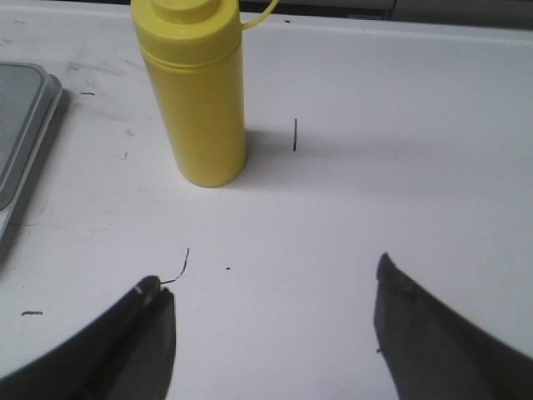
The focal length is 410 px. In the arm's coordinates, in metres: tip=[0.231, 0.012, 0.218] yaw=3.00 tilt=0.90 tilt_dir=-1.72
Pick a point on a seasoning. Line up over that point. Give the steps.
Seasoning: at (196, 100)
Spot straight below the gripper: (274, 385)
Offset right in the picture ≈ -0.046 m
Offset up in the picture ≈ 0.151 m
Picture right, in the arm's axes = (cos(yaw), sin(yaw)) = (cos(3.00), sin(3.00)) = (-0.990, 0.141)
Picture up, in the arm's axes = (-sin(yaw), cos(yaw)) = (-0.141, -0.990)
Move = offset right × picture right + offset up × picture up = -0.046 × (-0.990, 0.141) + 0.151 × (-0.141, -0.990) = (0.024, -0.156) m
Target = tip + move = (0.231, 0.012) + (0.024, -0.156) = (0.255, -0.144) m
Distance to move = √(0.024² + (-0.156)²) = 0.158 m
Lined up already (within 0.02 m)? 0.158 ≥ 0.02, so no
